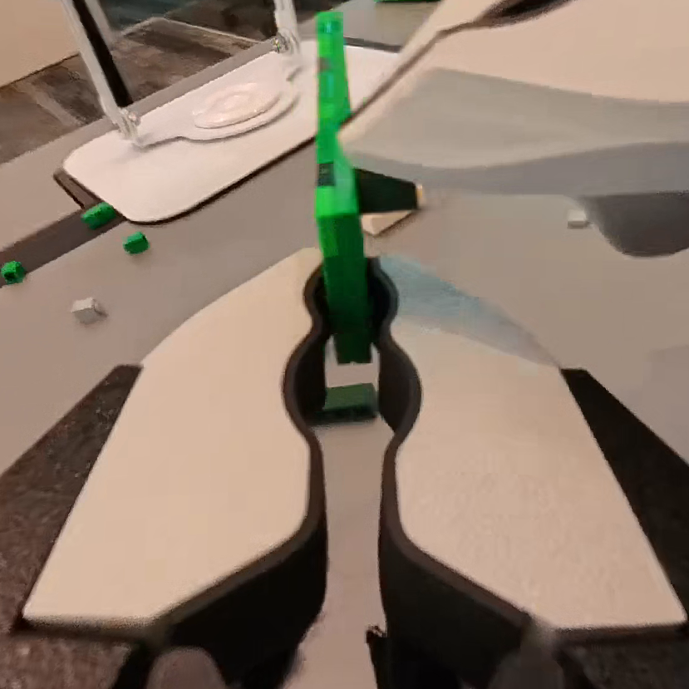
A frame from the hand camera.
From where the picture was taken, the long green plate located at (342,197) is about 10.2 centimeters away.
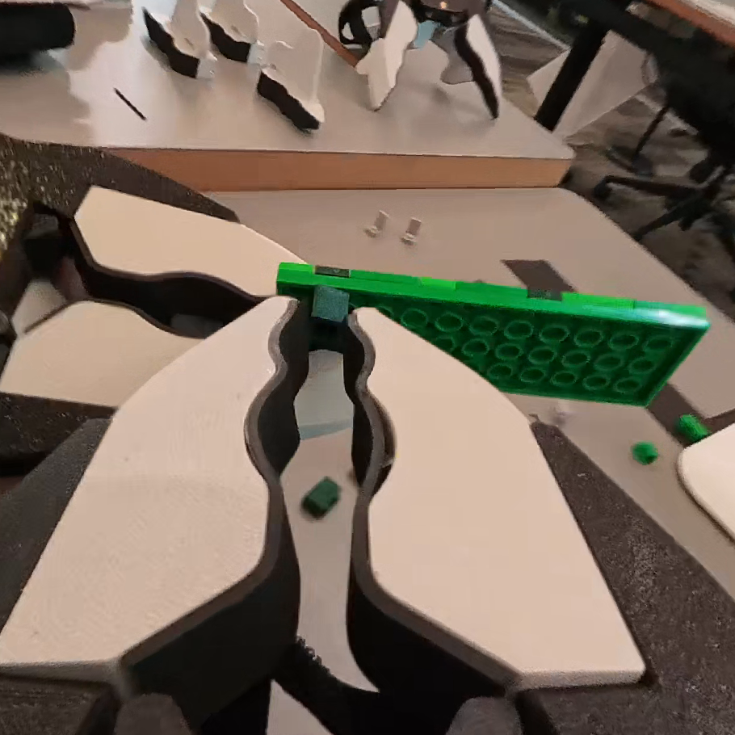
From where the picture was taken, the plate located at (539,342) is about 15.4 centimeters away.
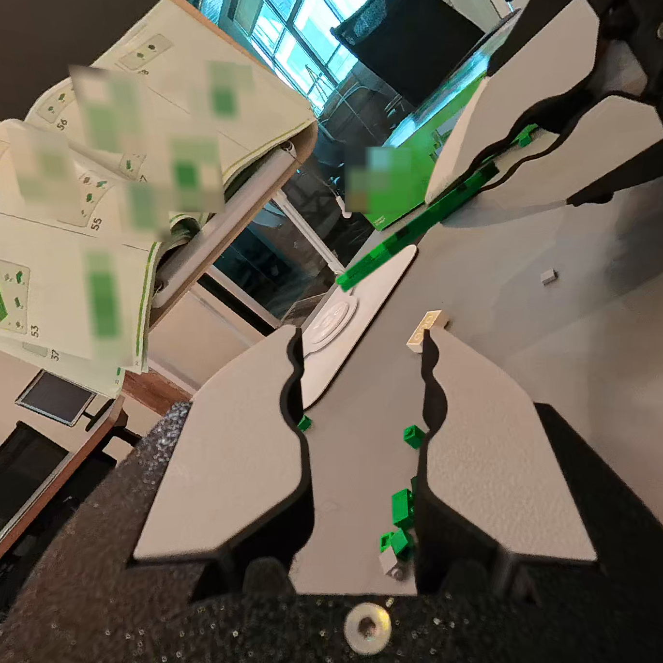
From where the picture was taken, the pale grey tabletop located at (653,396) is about 13.4 centimeters away.
